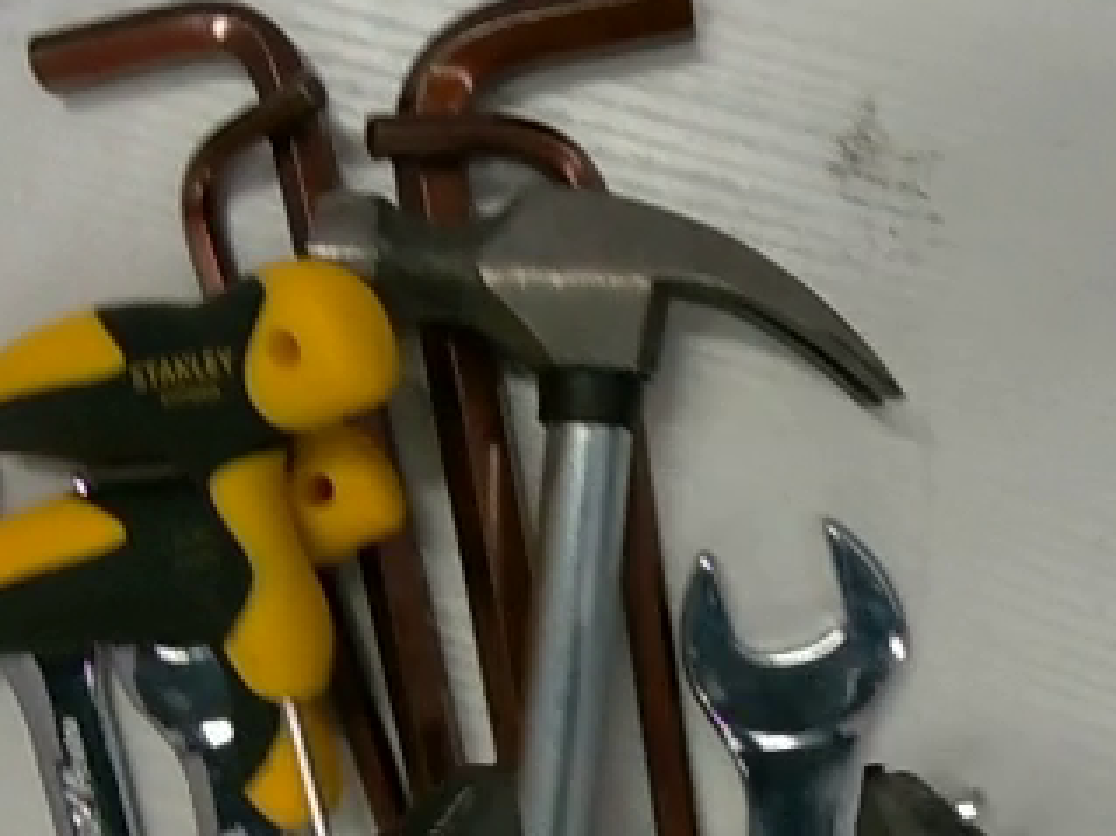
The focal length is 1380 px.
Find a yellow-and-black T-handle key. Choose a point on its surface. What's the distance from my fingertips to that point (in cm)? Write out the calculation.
Where the fingertips would meet: at (680, 799), depth ≈ 14.9 cm
Yellow-and-black T-handle key: at (190, 386), depth ≈ 17.3 cm
Ahead = object depth - fingertip depth = 17.3 - 14.9 = 2.4 cm
Right of the fingertips ≈ -6.2 cm
Down from the fingertips ≈ -4.8 cm
Total distance = √(ahead² + right² + down²) = √(2.4² + (-6.2)² + (-4.8)²) = 8.2 cm
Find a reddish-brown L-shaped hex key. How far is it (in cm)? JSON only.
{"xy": [634, 8], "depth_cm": 19.3}
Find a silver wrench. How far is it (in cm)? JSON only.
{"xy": [57, 690], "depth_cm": 20.8}
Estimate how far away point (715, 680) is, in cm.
20.2
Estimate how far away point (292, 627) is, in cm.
18.3
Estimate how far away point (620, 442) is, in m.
0.190
